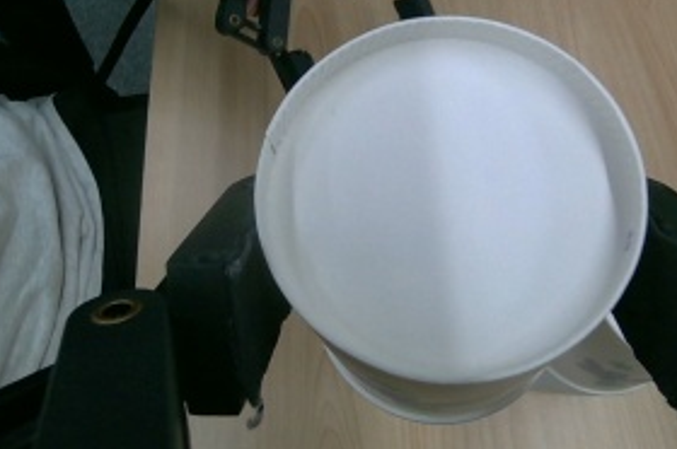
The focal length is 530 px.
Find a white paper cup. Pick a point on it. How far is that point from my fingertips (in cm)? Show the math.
Where the fingertips would meet: pixel (442, 208), depth ≈ 11.2 cm
White paper cup: pixel (453, 182), depth ≈ 7.9 cm
Ahead = object depth − fingertip depth = 7.9 − 11.2 = -3.3 cm
Right of the fingertips ≈ -0.1 cm
Down from the fingertips ≈ -0.6 cm
Straight-line distance = √(ahead² + right² + down²) = √((-3.3)² + (-0.1)² + (-0.6)²) = 3.4 cm
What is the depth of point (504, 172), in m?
0.080
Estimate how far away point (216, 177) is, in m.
0.387
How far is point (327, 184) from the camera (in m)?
0.079
